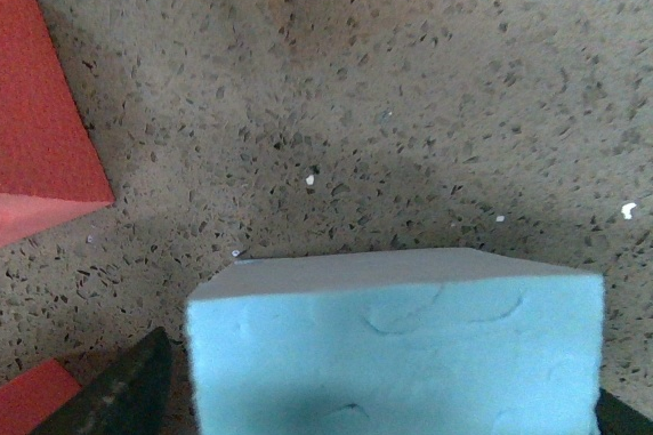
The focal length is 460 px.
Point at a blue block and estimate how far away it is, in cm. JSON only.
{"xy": [393, 391], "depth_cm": 6.4}
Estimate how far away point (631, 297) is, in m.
0.12
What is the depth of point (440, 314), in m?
0.06
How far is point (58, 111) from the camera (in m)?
0.10
